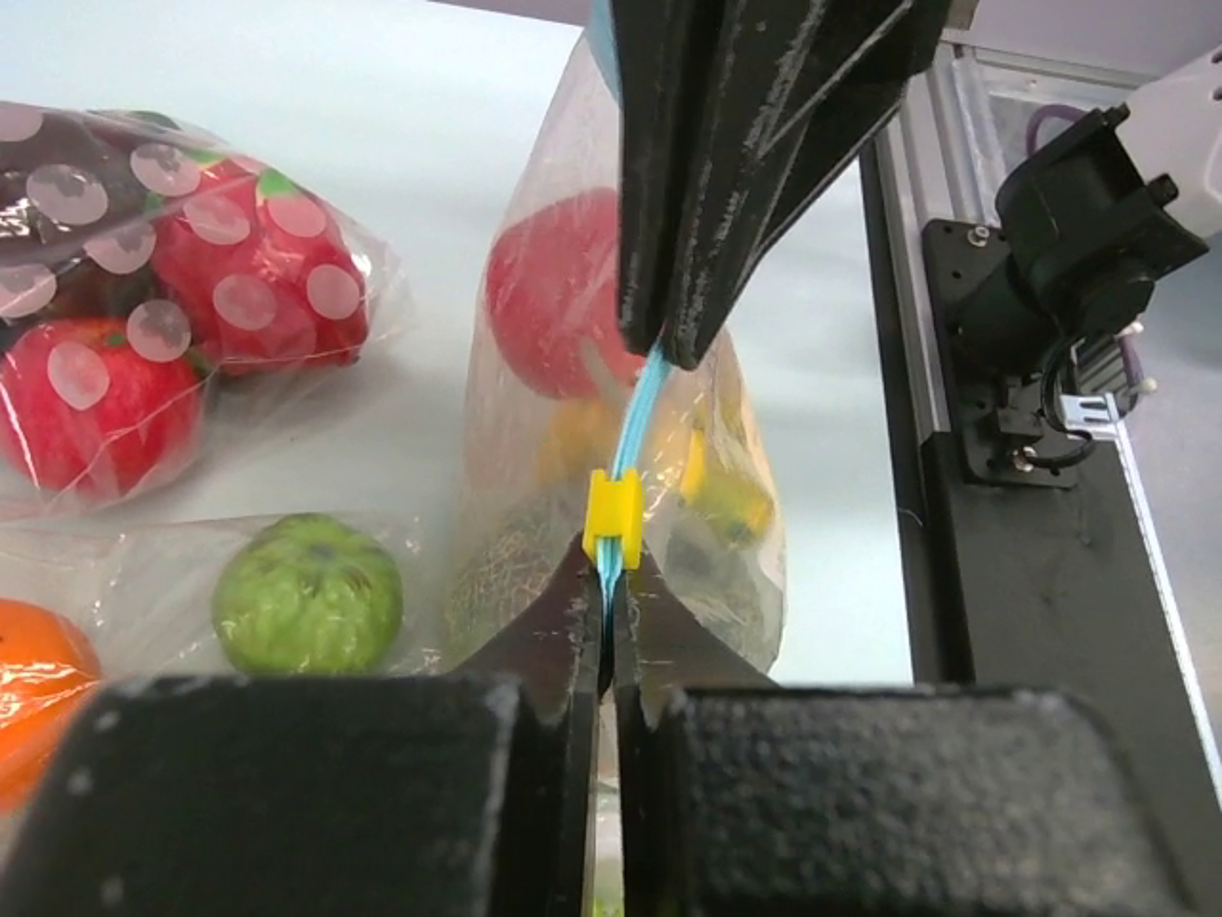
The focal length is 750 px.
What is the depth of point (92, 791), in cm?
3.2
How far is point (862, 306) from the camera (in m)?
0.484
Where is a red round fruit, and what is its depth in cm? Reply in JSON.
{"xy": [100, 392], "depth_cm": 29.0}
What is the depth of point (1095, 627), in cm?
39.9
